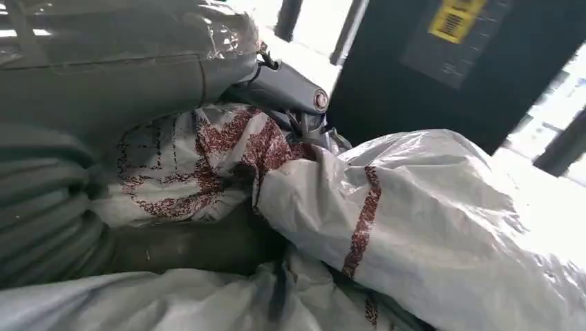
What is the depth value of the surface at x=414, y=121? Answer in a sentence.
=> The range from the camera to the surface at x=414, y=121 is 0.259 m.
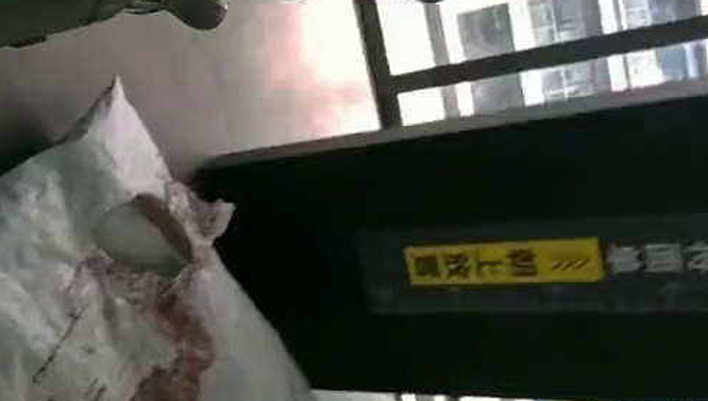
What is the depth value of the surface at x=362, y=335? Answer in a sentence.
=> The range from the camera to the surface at x=362, y=335 is 0.375 m.
